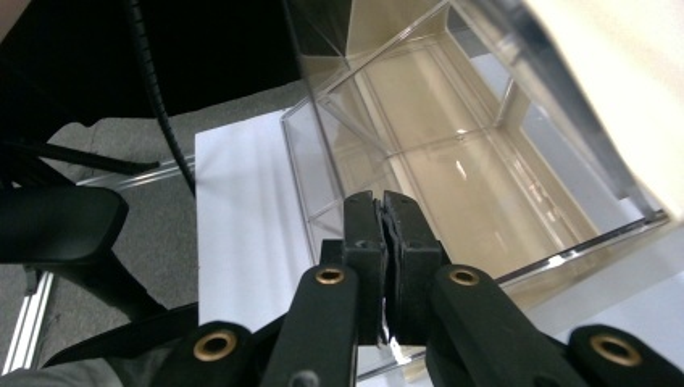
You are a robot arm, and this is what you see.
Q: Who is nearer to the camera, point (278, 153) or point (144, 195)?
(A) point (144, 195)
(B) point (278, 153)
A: (B) point (278, 153)
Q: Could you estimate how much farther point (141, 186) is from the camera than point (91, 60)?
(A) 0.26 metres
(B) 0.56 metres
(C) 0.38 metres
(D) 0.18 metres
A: (A) 0.26 metres
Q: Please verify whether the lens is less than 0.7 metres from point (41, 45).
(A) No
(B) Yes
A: (A) No
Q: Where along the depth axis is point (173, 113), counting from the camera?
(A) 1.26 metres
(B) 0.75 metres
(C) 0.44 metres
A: (A) 1.26 metres
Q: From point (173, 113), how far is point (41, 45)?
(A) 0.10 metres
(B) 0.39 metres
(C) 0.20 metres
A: (B) 0.39 metres
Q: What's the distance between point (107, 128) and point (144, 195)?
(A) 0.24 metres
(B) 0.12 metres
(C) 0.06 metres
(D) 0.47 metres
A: (D) 0.47 metres
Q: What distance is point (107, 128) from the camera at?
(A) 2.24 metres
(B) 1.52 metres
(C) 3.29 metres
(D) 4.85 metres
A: (B) 1.52 metres
